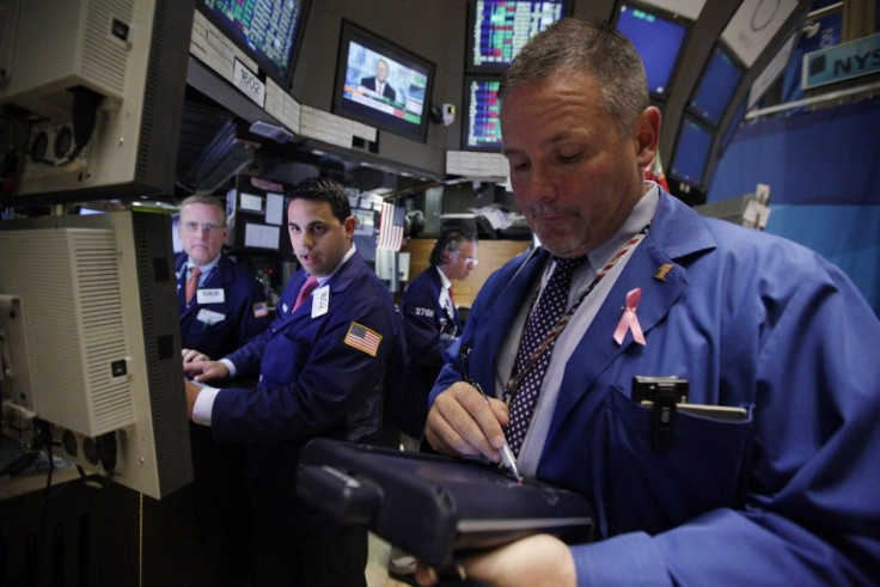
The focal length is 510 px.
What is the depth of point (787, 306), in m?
0.513
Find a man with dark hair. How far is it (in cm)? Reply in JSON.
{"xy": [431, 325], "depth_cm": 203.6}
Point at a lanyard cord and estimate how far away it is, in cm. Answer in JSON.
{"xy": [566, 318], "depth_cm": 64.5}
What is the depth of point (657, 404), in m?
0.505
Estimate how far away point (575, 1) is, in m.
2.020
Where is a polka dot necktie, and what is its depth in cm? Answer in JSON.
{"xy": [532, 341], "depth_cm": 68.9}
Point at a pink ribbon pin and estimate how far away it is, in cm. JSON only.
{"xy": [630, 319], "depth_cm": 56.7}
